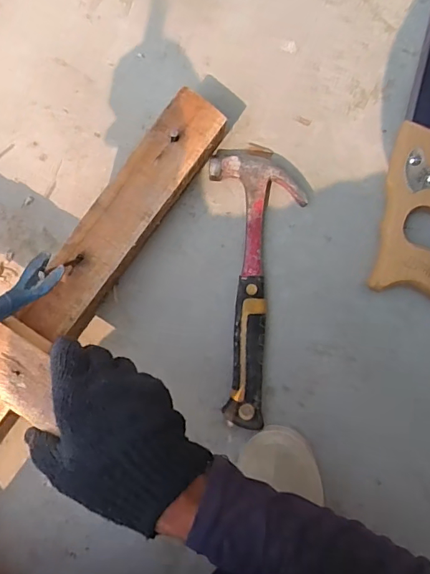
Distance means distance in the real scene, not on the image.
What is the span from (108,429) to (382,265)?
311 mm

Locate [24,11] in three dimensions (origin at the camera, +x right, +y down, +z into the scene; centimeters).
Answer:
(-20.4, -29.5, 49.0)

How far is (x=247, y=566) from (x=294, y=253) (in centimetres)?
30.1

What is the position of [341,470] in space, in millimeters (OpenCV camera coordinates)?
(138, 199, 499)

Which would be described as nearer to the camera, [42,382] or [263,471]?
[42,382]

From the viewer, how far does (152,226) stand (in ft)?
1.452

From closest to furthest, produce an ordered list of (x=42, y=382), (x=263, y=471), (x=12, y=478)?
(x=42, y=382) → (x=263, y=471) → (x=12, y=478)

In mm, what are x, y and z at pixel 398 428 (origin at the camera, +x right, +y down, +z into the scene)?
(197, 152, 491)

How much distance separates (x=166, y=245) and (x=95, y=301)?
10.0 cm

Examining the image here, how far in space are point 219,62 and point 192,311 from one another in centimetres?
26.7

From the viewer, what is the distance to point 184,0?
49.0cm

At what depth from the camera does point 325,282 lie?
1.616 feet

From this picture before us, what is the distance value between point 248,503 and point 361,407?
23.4 centimetres

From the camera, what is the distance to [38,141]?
0.496m

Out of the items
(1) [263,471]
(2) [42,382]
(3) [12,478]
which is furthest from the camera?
(3) [12,478]

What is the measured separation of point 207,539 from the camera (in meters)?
0.292

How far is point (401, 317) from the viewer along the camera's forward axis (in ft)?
1.585

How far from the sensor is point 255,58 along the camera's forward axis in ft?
1.582

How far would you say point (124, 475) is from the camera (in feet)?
0.987

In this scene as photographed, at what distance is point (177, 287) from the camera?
497 mm

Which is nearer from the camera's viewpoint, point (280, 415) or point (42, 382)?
point (42, 382)

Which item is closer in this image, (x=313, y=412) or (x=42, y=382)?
(x=42, y=382)

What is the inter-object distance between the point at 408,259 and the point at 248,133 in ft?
0.689
